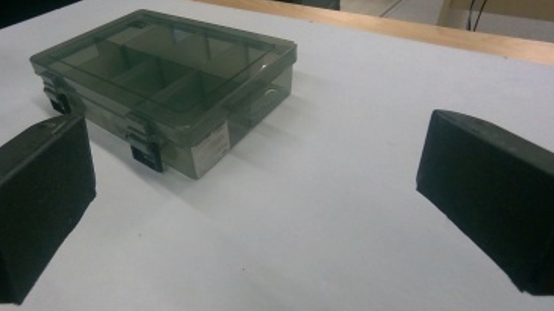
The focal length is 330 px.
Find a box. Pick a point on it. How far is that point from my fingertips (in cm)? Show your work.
Where the fingertips would meet: at (257, 148), depth ~ 11.2 cm
Box: at (152, 79), depth ~ 27.2 cm
Forward = object depth - fingertip depth = 27.2 - 11.2 = 16.0 cm
Right of the fingertips ~ -7.4 cm
Down from the fingertips ~ -4.7 cm
Total distance = sqrt(forward**2 + right**2 + down**2) = sqrt(16.0**2 + (-7.4)**2 + (-4.7)**2) = 18.2 cm
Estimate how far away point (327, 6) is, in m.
1.94
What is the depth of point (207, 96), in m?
0.21
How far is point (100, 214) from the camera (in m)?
0.20
